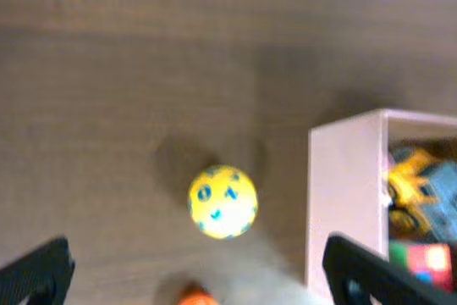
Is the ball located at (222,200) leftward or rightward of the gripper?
Right
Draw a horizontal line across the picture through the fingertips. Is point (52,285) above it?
No
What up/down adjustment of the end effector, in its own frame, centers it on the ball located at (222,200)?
Down 0.069 m
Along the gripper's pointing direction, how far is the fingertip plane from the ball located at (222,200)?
Approx. 0.125 m
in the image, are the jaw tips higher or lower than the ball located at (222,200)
Lower
